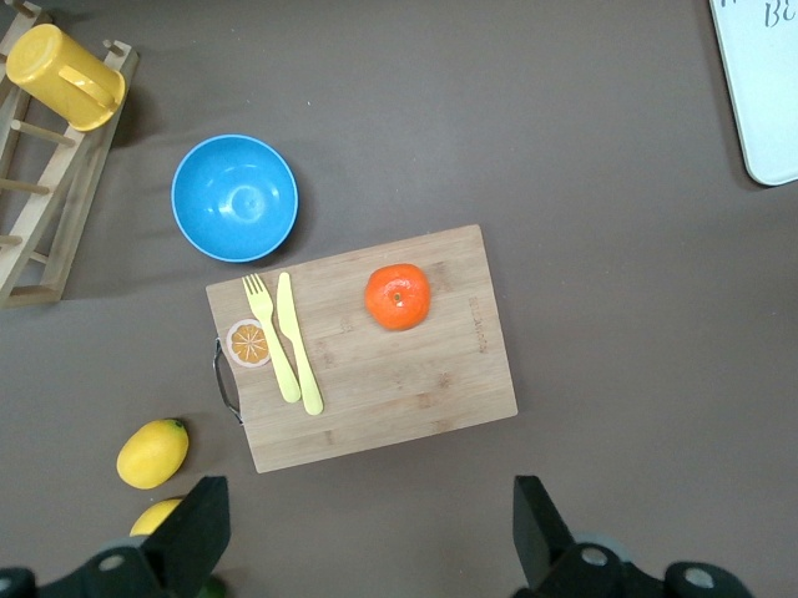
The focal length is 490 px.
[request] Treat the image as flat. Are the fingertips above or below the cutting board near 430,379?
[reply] The fingertips appear below the cutting board near 430,379 in the image.
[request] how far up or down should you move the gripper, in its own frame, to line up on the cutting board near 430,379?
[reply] It's 65 mm down in the gripper's frame.
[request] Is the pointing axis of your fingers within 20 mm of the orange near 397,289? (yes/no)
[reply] no
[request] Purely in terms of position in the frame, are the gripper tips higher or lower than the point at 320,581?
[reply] In the frame, the gripper tips appear higher than the point at 320,581.
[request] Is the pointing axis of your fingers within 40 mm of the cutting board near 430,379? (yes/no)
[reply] no
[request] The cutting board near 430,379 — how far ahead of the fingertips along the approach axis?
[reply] About 415 mm, forward only.
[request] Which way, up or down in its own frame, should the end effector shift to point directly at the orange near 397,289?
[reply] You'd move up.
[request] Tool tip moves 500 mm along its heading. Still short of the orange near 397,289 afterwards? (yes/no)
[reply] no
